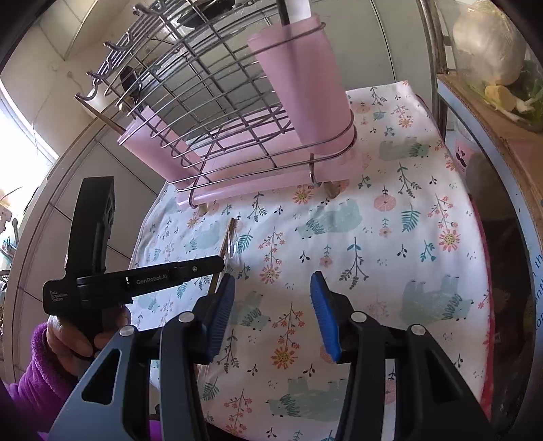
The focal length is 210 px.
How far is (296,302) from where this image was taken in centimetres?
17.6

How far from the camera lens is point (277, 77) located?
5.01 inches

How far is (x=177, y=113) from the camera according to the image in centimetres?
92.6

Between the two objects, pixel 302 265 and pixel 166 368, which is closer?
pixel 166 368

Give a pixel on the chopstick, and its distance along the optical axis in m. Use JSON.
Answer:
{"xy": [226, 243], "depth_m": 0.245}

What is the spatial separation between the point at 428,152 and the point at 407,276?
141 millimetres

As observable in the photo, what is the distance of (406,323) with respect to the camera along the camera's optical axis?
0.403 ft

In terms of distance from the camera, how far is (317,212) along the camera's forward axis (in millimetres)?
214

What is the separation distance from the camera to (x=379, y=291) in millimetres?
147

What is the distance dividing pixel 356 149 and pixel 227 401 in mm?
270

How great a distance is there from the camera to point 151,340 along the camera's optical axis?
65mm

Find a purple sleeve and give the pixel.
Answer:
(31, 373)

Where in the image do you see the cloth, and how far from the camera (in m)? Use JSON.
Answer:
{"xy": [373, 237], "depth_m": 0.170}

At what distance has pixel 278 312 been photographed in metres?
0.178

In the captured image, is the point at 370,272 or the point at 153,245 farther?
the point at 153,245

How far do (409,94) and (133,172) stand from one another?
1077 millimetres

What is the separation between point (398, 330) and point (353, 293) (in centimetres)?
8.9

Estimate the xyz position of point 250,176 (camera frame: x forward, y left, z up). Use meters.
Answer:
(0.233, 0.025, 0.053)

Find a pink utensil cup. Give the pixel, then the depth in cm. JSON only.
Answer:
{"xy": [305, 85], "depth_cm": 12.8}

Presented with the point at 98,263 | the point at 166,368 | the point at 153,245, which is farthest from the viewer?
the point at 153,245

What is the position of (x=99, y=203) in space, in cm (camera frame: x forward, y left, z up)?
(12.4, 13.8, 1.6)
